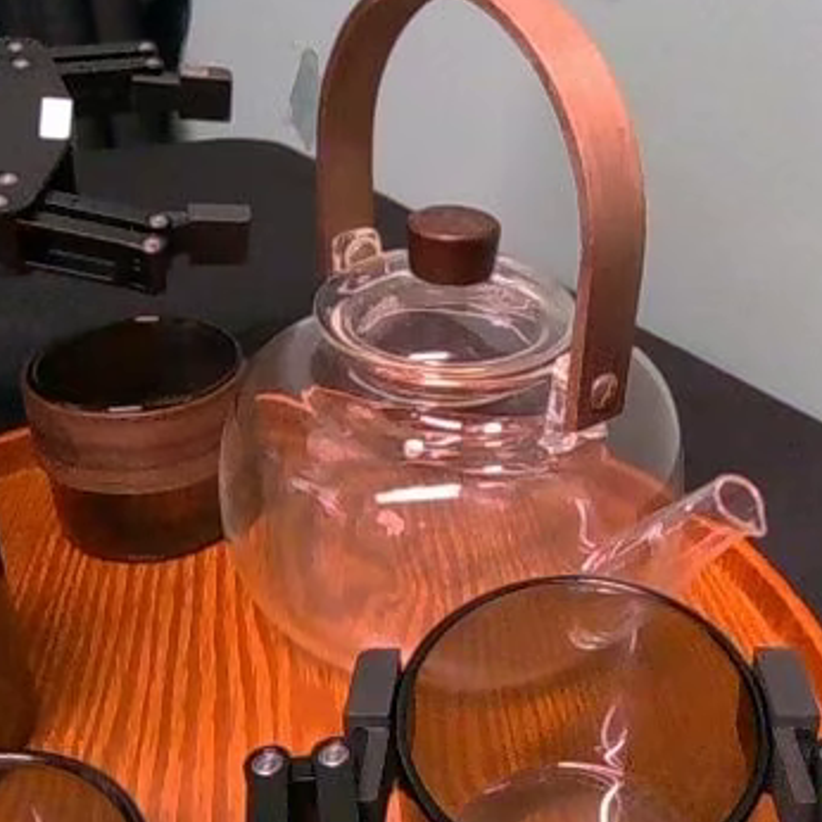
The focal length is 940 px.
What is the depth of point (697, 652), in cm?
18.1
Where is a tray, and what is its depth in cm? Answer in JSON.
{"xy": [162, 671], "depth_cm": 26.7}
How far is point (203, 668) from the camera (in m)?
0.269
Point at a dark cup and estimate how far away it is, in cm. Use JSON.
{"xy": [141, 443], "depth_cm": 28.3}
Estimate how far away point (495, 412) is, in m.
0.244
